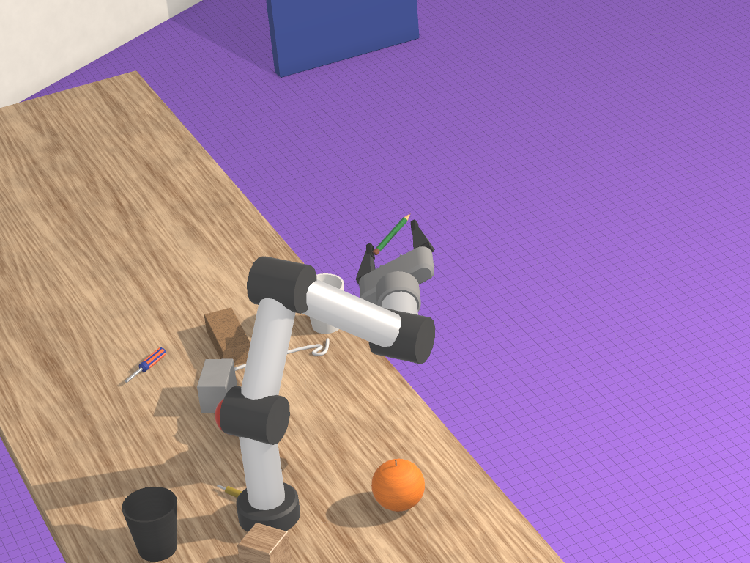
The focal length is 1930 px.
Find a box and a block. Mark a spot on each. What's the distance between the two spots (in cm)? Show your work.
Box: pixel (228, 336), depth ≈ 304.7 cm
Block: pixel (264, 545), depth ≈ 259.0 cm
Difference across the image ≈ 28.1 cm
Depth difference = 304.7 - 259.0 = 45.7 cm
Total distance = sqrt(difference across the image^2 + depth difference^2) = sqrt(28.1^2 + 45.7^2) = 53.6 cm
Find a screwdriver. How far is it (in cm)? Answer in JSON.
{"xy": [149, 362], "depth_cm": 304.1}
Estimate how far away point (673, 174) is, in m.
5.059
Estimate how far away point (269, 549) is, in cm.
258.3
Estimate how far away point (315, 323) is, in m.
3.084
